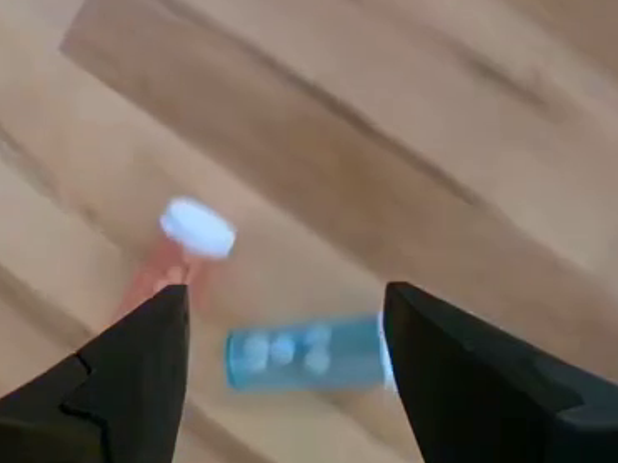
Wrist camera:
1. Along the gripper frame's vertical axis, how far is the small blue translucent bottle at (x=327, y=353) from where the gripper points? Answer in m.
Down: 0.065m
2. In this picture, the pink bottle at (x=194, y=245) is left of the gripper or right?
Left
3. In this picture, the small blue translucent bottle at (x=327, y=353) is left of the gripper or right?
Right
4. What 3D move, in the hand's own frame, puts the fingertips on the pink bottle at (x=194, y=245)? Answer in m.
Left: 0.028m, down: 0.023m and forward: 0.079m
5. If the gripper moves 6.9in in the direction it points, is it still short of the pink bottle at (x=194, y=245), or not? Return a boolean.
False
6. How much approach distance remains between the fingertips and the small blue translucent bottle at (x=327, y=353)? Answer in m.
0.073m
